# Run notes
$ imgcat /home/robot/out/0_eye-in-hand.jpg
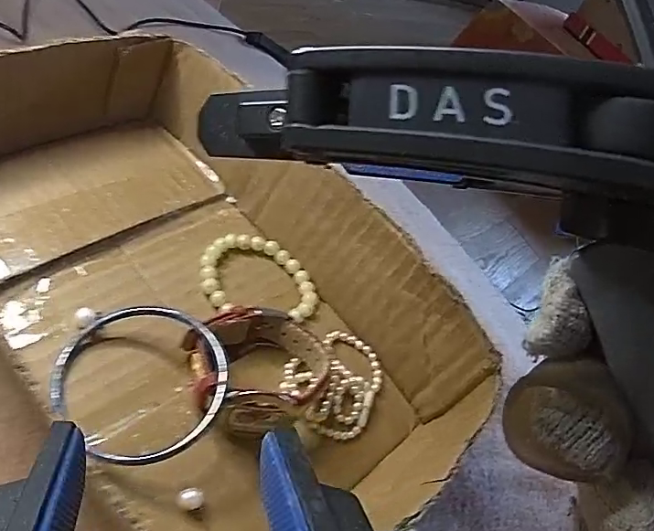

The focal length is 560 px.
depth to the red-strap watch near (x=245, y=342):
255 mm
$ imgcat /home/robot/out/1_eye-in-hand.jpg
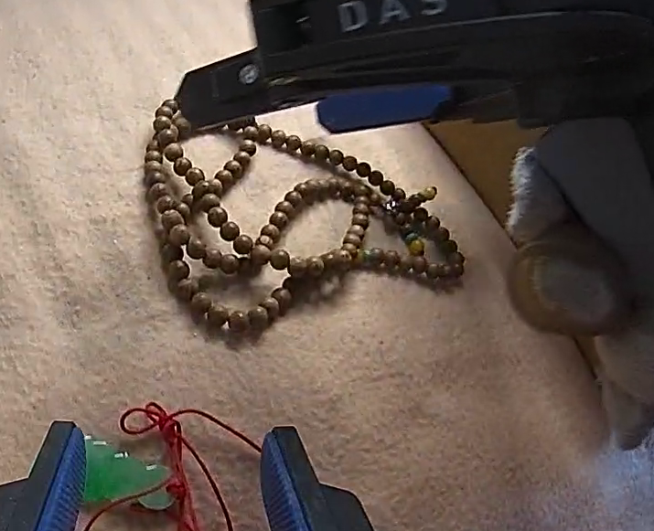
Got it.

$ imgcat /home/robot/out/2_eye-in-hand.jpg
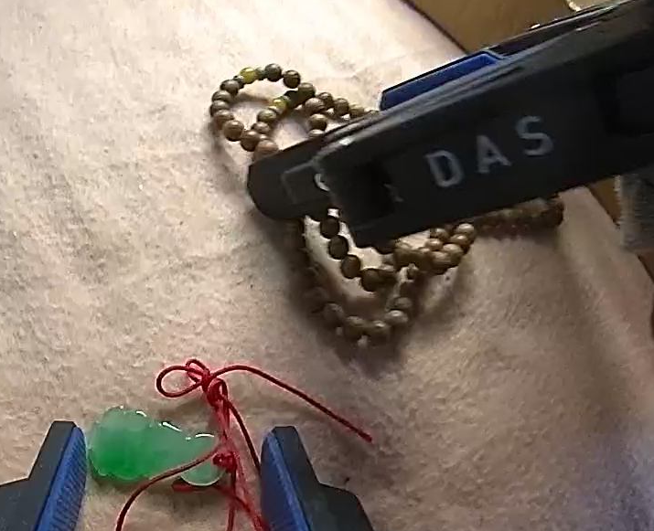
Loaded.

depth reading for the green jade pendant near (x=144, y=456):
115 mm
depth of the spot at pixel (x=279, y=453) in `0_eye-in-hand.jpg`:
108 mm
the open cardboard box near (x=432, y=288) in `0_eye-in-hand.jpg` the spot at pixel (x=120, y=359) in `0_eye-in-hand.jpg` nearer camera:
The spot at pixel (x=120, y=359) in `0_eye-in-hand.jpg`
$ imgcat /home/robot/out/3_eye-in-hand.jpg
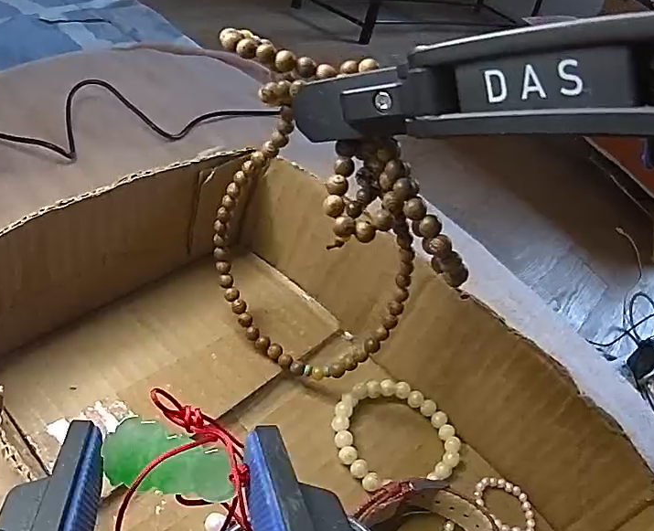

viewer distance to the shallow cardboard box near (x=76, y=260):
217 mm
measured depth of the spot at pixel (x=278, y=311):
275 mm
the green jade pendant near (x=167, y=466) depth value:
112 mm
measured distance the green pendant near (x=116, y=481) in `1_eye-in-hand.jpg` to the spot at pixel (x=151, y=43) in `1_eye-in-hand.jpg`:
194 mm
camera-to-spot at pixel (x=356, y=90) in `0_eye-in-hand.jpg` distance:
96 mm
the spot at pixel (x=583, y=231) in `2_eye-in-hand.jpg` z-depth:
221 mm
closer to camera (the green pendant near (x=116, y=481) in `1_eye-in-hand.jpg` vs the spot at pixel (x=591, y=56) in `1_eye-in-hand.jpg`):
The spot at pixel (x=591, y=56) in `1_eye-in-hand.jpg`
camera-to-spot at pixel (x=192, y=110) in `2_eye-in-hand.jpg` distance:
179 mm
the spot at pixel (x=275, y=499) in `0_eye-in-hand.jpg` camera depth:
103 mm
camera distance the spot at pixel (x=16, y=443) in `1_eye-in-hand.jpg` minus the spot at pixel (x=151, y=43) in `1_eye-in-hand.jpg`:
-113 mm
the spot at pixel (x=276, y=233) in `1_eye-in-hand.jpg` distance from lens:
201 mm
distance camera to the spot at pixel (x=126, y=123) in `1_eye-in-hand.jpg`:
202 mm
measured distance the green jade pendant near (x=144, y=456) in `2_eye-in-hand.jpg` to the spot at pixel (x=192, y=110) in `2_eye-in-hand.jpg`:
114 mm
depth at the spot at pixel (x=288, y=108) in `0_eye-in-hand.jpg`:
98 mm
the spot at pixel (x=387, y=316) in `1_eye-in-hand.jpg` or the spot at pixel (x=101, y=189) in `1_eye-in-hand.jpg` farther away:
The spot at pixel (x=387, y=316) in `1_eye-in-hand.jpg`
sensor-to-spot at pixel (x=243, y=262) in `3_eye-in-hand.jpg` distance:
291 mm
